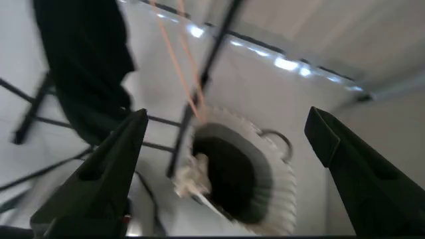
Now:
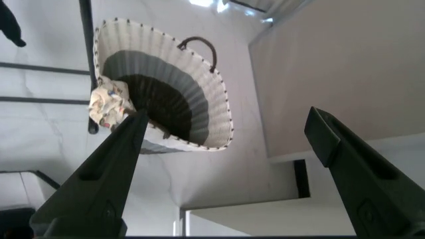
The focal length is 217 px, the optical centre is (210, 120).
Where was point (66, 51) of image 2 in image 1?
[165, 103]
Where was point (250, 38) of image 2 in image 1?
[331, 104]
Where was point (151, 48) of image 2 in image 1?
[233, 126]
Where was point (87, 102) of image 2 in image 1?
[171, 149]
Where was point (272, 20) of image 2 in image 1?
[361, 90]
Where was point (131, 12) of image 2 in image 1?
[222, 73]
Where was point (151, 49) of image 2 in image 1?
[234, 127]
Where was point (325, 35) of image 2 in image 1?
[423, 134]
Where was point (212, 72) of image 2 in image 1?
[284, 161]
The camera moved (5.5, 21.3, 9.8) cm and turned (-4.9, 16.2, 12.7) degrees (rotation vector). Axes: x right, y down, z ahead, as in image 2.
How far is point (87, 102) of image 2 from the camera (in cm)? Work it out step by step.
In image 1: (171, 149)
Lens distortion: small
Without the rotation = (171, 149) rotated by (4.9, -16.2, -12.7) degrees = (110, 148)
Parallax in y = 148 − 102 = 46 px
Pixels from centre = 148 − 120 = 28 px
Depth = (focal length × move down − pixels from centre × move ahead) ÷ parallax = (217 × 21.3 − 28 × 9.8) ÷ 46 = (4622.1 − 274.4) ÷ 46 = 4347.7 ÷ 46 = 94.5 cm
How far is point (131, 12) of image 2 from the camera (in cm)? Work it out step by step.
In image 1: (222, 73)
Lens distortion: small
Without the rotation = (222, 73) rotated by (4.9, -16.2, -12.7) degrees = (146, 57)
Parallax in y = 57 − 12 = 45 px
Pixels from centre = 57 − 120 = -63 px
Depth = (focal length × move down − pixels from centre × move ahead) ÷ parallax = (217 × 21.3 − (-63) × 9.8) ÷ 45 = (4622.1 − (-617.4)) ÷ 45 = 5239.5 ÷ 45 = 116.4 cm
